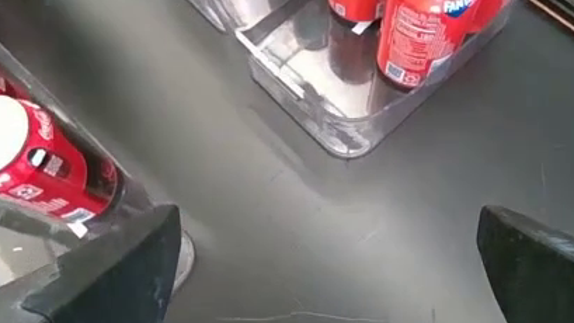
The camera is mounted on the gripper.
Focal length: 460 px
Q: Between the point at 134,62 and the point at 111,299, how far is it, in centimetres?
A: 41.2
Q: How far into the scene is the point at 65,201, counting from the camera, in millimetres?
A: 333
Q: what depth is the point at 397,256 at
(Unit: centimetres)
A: 36.0
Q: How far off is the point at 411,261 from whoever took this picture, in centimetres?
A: 35.8
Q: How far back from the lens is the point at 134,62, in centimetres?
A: 44.7
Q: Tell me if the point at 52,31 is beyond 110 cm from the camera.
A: no
